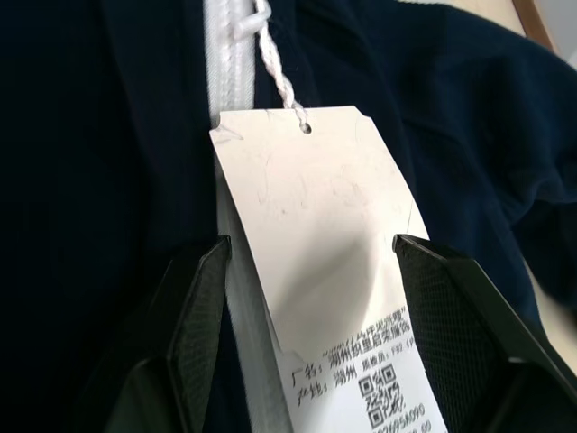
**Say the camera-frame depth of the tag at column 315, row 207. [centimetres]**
10.8

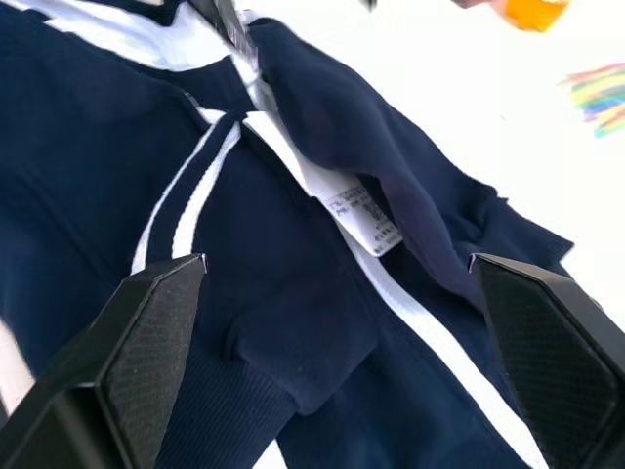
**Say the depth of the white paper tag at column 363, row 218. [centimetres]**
22.0

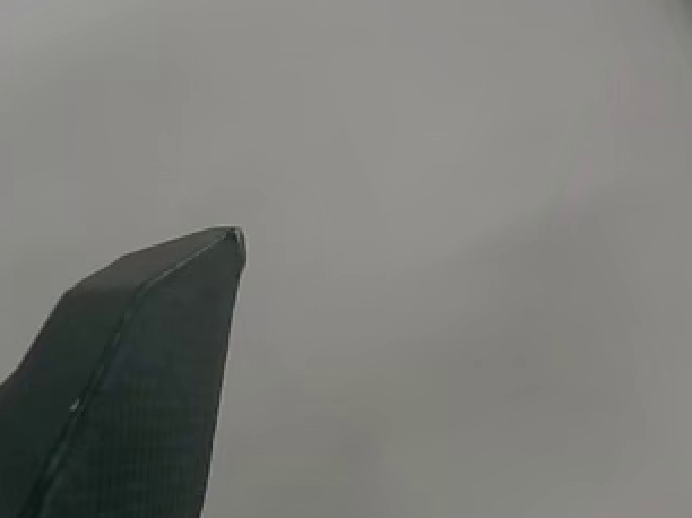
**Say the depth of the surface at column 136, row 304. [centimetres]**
7.6

